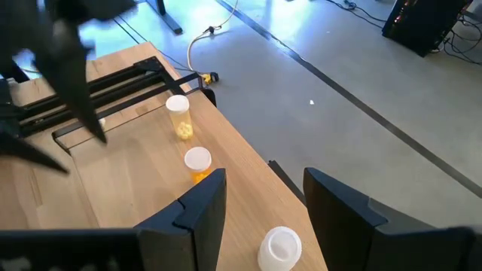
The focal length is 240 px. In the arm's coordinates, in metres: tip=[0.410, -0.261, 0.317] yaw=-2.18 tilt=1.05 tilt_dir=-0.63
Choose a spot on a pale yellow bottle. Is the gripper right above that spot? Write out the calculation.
Pale yellow bottle: pixel (178, 102)
Going straight down, the gripper lands at: (251, 265)
Gap right in the picture ≈ -0.089 m
Gap up in the picture ≈ 0.161 m
Picture right, in the arm's axes = (cos(yaw), sin(yaw)) = (cos(-2.18), sin(-2.18)) = (-0.572, -0.820)
Picture up, in the arm's axes = (-sin(yaw), cos(yaw)) = (0.820, -0.572)
Move = gap right * picture right + gap up * picture up = -0.089 * (-0.572, -0.820) + 0.161 * (0.820, -0.572) = (0.183, -0.019) m
New position = tip + move = (0.410, -0.261) + (0.183, -0.019) = (0.593, -0.280) m
Length of the move = sqrt(0.183^2 + (-0.019)^2) = 0.184 m
Lined up (within 0.02 m)? 0.184 >= 0.02, so no
